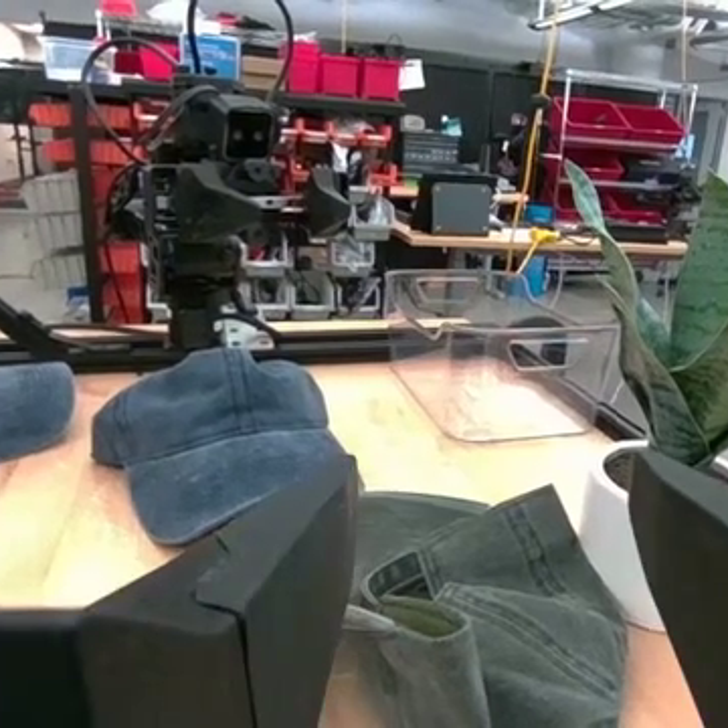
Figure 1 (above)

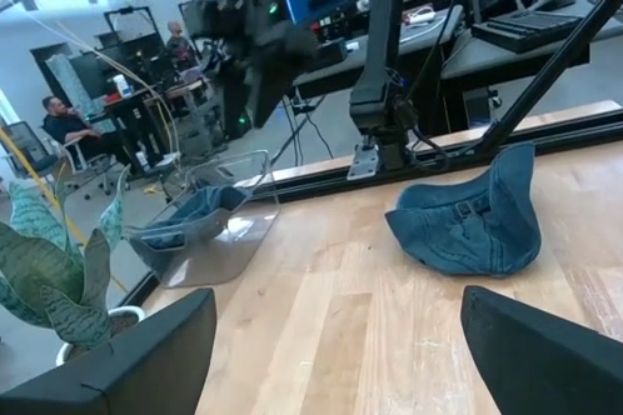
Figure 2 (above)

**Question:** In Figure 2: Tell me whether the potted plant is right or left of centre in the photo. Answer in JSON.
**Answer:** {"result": "left"}

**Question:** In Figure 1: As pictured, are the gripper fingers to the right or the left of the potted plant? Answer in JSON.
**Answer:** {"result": "left"}

